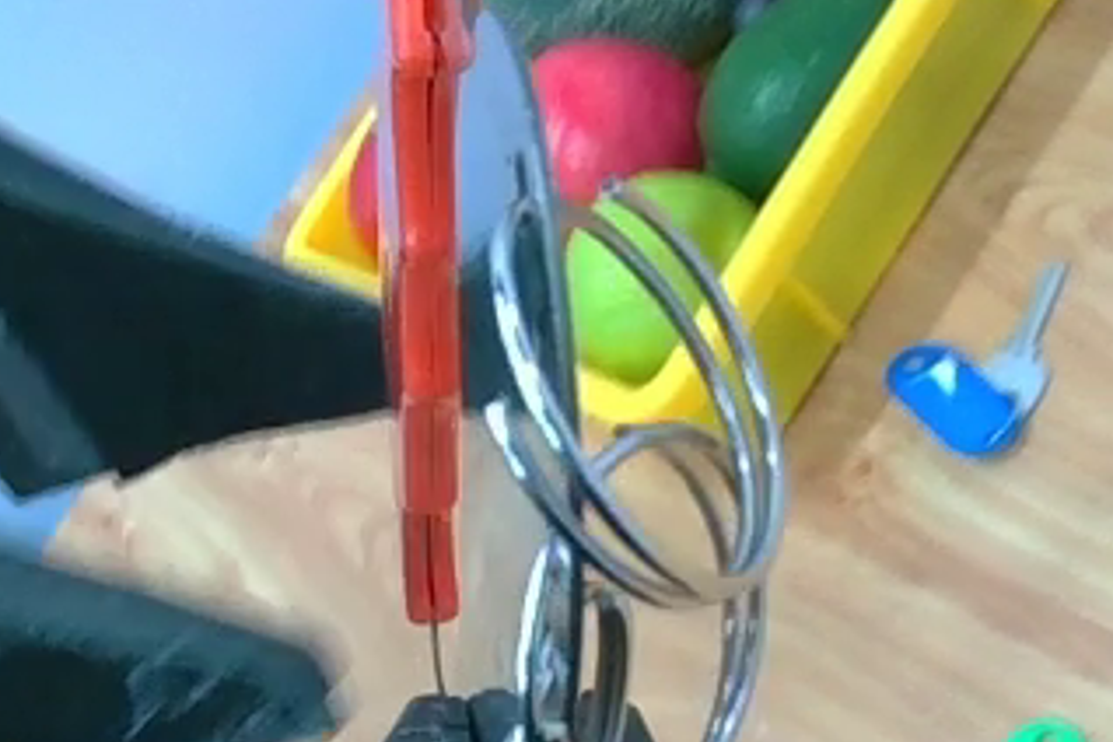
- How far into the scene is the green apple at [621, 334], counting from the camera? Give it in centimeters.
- approx. 44.8 cm
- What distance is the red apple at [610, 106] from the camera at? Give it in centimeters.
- approx. 48.9 cm
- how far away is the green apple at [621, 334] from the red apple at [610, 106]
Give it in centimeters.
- approx. 9.0 cm
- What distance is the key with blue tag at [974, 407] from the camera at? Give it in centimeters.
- approx. 42.3 cm
